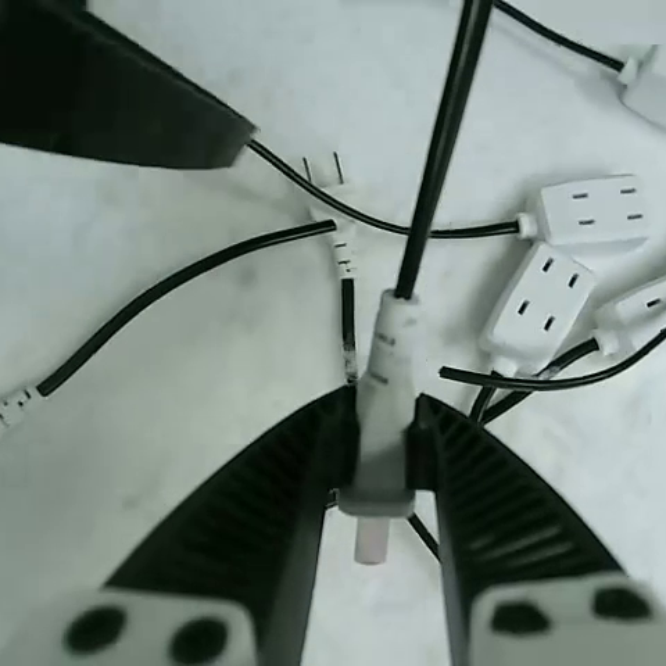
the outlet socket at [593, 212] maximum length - 5 cm
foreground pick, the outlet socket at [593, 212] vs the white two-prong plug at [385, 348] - the white two-prong plug
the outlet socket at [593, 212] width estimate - 3 cm
